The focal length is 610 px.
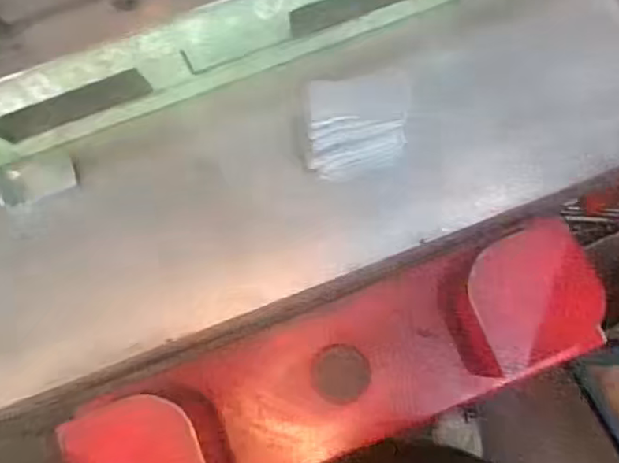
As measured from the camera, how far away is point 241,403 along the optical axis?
0.64m

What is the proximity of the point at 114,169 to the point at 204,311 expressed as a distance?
0.533ft

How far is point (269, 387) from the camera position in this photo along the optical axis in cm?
65.4

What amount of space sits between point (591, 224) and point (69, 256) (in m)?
0.64

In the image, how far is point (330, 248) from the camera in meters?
0.59

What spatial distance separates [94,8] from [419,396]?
19.03 inches

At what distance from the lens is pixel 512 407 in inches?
53.75

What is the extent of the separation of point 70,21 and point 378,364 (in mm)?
444

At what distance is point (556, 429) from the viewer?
1327mm

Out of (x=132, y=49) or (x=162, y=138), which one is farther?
(x=162, y=138)

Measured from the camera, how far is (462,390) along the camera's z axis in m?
0.64

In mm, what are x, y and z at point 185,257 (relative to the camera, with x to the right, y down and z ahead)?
(-119, 25, 591)

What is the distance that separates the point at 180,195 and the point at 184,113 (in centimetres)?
8.0

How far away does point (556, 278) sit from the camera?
22.33 inches

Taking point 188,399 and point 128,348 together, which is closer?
point 128,348

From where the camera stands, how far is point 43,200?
589mm

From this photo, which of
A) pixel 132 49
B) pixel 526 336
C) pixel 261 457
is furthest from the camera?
pixel 261 457

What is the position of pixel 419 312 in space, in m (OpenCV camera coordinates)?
(0.121, 0.089, 0.667)

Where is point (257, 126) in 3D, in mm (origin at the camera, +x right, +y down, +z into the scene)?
(-50, -103, 594)

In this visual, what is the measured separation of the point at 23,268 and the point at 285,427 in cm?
30.3

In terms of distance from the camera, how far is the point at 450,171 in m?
0.59

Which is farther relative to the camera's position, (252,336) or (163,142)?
(252,336)

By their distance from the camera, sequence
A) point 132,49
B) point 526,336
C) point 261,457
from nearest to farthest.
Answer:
point 132,49 < point 526,336 < point 261,457
